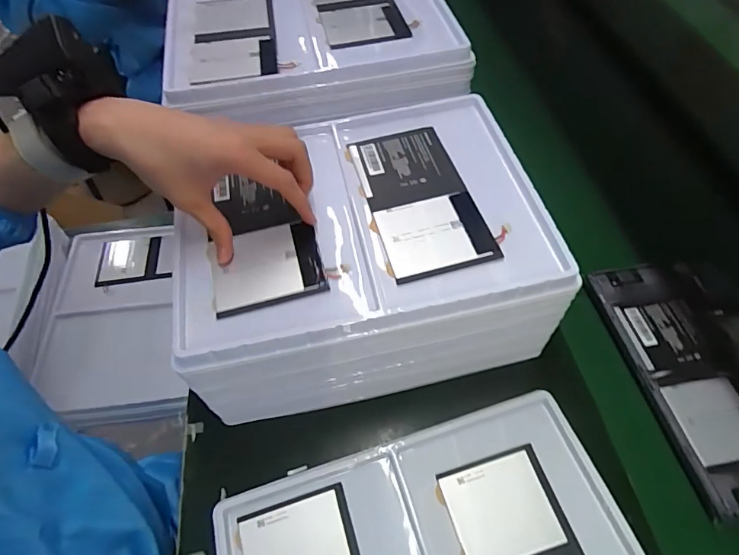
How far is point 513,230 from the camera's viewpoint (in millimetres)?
396

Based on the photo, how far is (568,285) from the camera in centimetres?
36.4

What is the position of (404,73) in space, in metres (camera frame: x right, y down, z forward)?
(0.037, -0.213, 0.479)

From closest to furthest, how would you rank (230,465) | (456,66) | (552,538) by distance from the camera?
(552,538)
(230,465)
(456,66)

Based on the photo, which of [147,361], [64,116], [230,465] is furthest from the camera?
[147,361]

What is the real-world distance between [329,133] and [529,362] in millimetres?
311

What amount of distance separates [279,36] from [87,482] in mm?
487

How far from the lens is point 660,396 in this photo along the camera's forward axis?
0.438 metres

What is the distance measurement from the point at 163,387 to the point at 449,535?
425 mm

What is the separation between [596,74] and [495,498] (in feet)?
2.992

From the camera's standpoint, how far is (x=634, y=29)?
91.1 cm

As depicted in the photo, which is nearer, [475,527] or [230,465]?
[475,527]

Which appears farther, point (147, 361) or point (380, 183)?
point (147, 361)

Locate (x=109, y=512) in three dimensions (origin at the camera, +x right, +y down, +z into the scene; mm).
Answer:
(-192, 173, 338)

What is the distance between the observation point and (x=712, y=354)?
1.531 feet

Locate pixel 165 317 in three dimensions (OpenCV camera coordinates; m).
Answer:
(-0.307, 0.060, 0.691)

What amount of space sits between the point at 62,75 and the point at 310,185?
186 millimetres

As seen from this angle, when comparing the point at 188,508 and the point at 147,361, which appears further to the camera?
the point at 147,361

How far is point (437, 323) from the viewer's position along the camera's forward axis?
363 millimetres

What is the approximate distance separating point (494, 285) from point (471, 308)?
0.083 ft

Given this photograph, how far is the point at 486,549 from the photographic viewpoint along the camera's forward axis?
0.372 metres

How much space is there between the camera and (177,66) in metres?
0.477

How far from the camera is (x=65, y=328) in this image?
68.1cm
